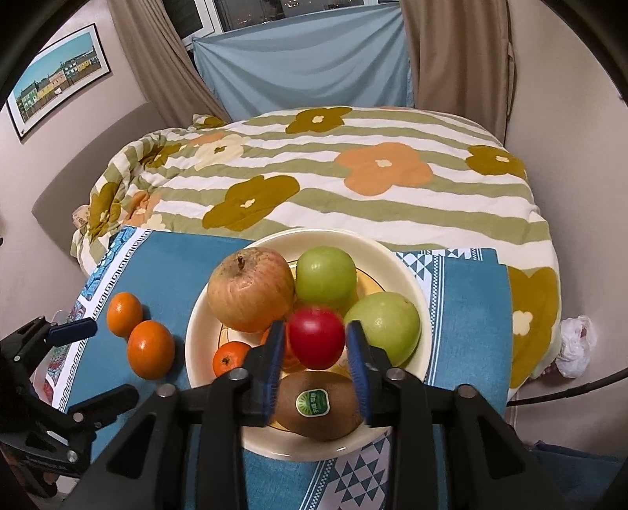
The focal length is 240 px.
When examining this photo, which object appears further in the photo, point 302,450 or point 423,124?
point 423,124

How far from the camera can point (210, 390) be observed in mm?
63

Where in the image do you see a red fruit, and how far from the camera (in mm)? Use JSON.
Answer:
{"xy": [317, 338], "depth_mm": 107}

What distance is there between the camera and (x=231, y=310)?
0.17 metres

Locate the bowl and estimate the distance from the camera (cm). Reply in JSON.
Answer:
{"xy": [408, 275], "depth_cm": 18.1}

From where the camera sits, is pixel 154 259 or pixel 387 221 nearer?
pixel 154 259

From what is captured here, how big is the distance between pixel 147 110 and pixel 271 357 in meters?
1.90

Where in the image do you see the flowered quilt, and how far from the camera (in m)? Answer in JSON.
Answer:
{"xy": [353, 188], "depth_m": 0.604}

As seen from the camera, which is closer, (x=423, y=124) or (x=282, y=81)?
(x=423, y=124)

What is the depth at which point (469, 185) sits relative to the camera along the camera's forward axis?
52.4 centimetres

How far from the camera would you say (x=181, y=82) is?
1068 millimetres

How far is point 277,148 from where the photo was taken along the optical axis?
83.4 cm

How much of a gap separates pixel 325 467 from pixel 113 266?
46.2cm

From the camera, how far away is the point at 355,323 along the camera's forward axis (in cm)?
11.4

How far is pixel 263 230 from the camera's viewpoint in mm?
552

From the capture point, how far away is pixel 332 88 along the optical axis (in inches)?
43.49

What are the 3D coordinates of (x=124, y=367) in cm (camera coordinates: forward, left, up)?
(21.3, 24.2, -12.5)

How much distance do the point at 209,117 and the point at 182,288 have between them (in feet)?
5.26

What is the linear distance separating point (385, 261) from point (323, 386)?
0.12 m

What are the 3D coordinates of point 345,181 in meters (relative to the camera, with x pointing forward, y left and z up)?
(0.621, -0.083, 0.235)
